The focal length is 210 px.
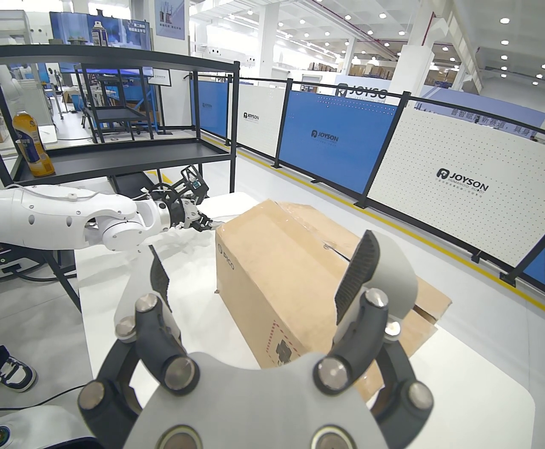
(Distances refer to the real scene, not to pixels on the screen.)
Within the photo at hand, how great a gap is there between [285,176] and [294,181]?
0.168m

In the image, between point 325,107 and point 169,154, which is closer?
point 169,154

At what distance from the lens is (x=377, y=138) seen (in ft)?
7.012

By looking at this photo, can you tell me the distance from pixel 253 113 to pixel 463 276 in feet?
11.083

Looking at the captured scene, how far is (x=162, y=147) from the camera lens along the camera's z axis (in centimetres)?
91.2

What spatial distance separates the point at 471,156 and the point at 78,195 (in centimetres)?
251.5

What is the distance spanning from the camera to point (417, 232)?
2047 mm

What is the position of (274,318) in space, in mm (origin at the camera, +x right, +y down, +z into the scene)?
(9, 113, 248)

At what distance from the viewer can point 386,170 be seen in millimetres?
2186

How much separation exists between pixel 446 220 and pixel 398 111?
1171mm

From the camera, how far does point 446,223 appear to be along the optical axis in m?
1.935

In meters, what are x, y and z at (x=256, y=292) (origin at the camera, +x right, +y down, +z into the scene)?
(-0.014, 0.090, 0.275)

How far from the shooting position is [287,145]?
10.052 feet

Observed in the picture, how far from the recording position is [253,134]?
3.467 metres

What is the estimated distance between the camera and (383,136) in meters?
2.086

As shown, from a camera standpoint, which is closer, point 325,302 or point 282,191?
point 325,302

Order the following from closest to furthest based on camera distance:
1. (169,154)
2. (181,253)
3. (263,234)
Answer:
(263,234) < (181,253) < (169,154)
